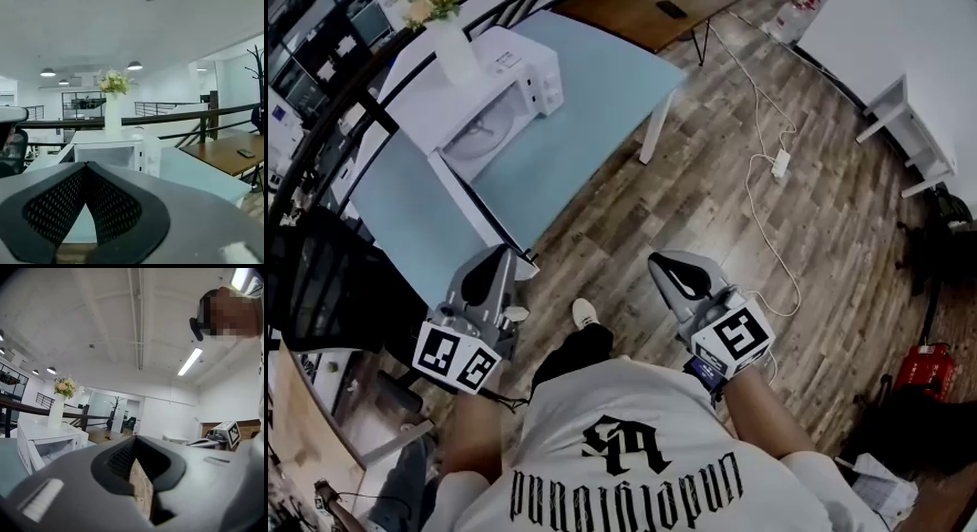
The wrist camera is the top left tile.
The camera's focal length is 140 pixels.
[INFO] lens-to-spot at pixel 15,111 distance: 192 millimetres.
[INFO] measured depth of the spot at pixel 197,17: 2762 millimetres.
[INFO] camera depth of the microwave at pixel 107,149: 714 millimetres.
